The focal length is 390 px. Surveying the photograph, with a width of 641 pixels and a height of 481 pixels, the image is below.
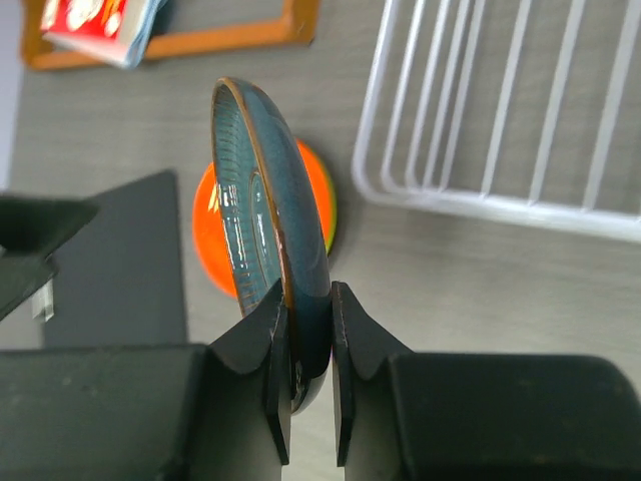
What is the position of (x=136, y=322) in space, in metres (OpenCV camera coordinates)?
(-0.225, 0.100, 0.472)

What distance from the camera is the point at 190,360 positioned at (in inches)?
1.39

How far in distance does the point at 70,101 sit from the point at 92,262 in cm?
24.5

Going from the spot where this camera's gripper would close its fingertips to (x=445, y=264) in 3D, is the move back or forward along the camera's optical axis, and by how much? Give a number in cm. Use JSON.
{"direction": "forward", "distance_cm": 15.2}

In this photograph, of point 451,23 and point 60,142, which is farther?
point 60,142

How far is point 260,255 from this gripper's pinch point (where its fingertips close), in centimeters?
6.0

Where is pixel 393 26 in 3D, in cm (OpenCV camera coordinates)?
(6.0, -18.1, 33.0)

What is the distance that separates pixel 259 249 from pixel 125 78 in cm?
43.6

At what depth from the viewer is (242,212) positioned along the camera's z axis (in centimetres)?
20.9

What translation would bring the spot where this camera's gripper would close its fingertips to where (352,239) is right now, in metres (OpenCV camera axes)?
(0.029, -0.018, 0.191)

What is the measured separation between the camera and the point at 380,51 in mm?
335

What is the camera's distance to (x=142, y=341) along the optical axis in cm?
46.6

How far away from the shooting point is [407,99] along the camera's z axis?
1.055 feet

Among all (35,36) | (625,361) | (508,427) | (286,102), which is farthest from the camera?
(35,36)

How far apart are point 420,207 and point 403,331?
0.327 ft

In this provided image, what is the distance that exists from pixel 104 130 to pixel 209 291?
0.942ft

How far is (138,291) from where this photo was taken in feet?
1.553

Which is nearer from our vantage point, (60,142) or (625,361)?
(625,361)

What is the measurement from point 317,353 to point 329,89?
0.299 m

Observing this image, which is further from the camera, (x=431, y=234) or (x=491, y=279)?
(x=431, y=234)

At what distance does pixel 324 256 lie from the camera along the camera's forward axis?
0.374 feet

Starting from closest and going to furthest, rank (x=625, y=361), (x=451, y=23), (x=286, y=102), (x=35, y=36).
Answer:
(x=625, y=361), (x=451, y=23), (x=286, y=102), (x=35, y=36)

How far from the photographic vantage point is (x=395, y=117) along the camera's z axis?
1.068 ft

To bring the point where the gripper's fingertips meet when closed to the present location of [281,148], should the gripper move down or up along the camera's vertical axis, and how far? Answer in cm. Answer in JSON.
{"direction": "up", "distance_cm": 4.4}

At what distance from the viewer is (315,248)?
0.111m

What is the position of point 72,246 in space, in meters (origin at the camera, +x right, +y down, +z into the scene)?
(-0.350, 0.008, 0.545)

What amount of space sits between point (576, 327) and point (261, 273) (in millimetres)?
212
